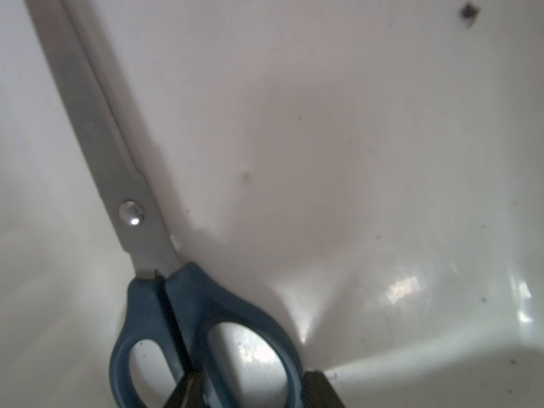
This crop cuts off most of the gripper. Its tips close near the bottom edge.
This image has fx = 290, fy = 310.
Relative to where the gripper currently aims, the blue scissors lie 2.3cm left and 2.3cm up.
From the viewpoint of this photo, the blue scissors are 9.5cm away.
